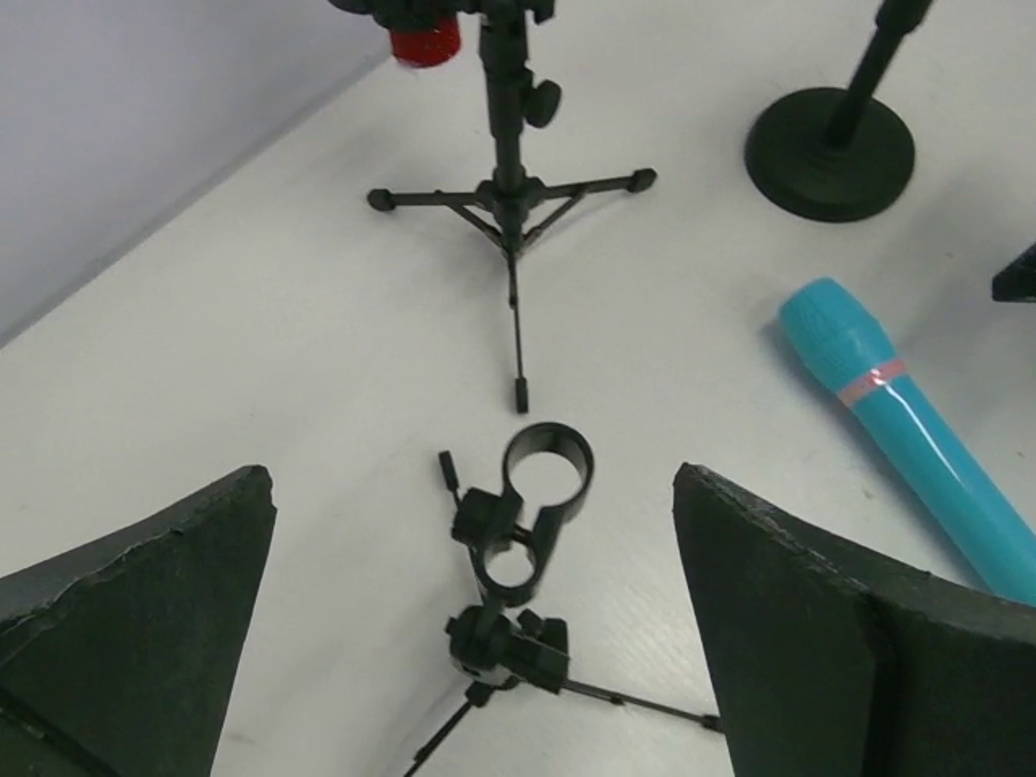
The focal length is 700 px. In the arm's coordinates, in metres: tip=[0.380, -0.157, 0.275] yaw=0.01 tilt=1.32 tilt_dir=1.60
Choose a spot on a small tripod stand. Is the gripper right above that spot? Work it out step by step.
Small tripod stand: pixel (523, 104)
Spot straight below the gripper: (495, 550)
Gap right in the picture ≈ 0.012 m
Gap up in the picture ≈ 0.216 m
Picture right, in the arm's axes = (cos(yaw), sin(yaw)) = (cos(0.01), sin(0.01)) = (1.000, 0.010)
Picture up, in the arm's axes = (-sin(yaw), cos(yaw)) = (-0.010, 1.000)
Move = gap right × picture right + gap up × picture up = 0.012 × (1.000, 0.010) + 0.216 × (-0.010, 1.000) = (0.010, 0.216) m
New position = tip + move = (0.380, -0.157) + (0.010, 0.216) = (0.390, 0.059) m
Distance to move = √(0.010² + 0.216²) = 0.216 m
Lined up (within 0.02 m)? 0.216 ≥ 0.02, so no
